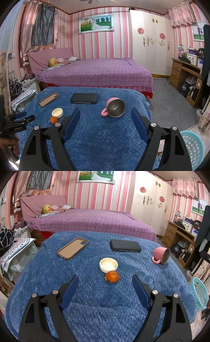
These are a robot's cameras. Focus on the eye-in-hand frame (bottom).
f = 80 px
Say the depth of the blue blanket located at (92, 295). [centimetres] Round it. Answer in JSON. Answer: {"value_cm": 18}
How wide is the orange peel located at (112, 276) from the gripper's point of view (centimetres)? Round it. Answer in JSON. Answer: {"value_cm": 4}
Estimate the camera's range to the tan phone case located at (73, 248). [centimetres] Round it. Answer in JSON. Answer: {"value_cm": 32}
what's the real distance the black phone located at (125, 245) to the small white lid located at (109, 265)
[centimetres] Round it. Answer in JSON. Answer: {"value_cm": 16}
